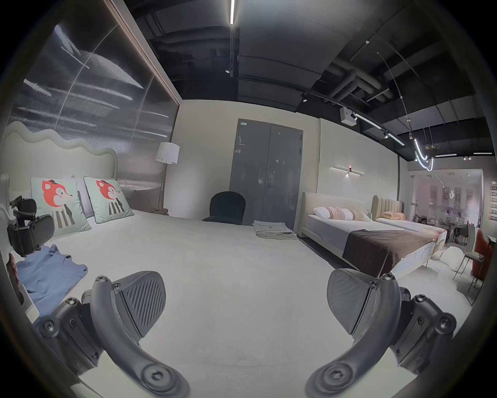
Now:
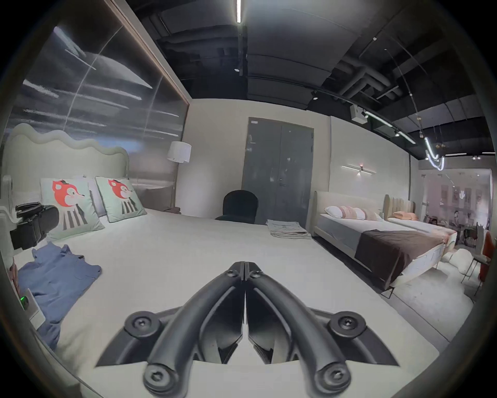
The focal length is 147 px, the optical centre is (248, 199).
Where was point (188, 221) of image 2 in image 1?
[175, 222]
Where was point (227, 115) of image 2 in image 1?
[217, 117]
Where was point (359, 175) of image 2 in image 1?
[348, 177]
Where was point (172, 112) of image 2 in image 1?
[162, 113]
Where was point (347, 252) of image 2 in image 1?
[335, 252]
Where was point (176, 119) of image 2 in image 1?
[166, 120]
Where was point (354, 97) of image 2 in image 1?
[344, 99]
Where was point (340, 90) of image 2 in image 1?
[330, 93]
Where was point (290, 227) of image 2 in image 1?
[276, 228]
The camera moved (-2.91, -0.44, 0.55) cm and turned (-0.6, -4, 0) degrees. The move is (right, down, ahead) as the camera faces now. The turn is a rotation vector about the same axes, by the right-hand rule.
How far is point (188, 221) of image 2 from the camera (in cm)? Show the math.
Match in image 1: (175, 222)
Lens distortion: too large to triangulate
Depth by eye ~ 113.5 cm
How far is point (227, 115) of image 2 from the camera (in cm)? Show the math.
Match in image 1: (217, 117)
Lens distortion: too large to triangulate
Depth by eye ~ 271.8 cm
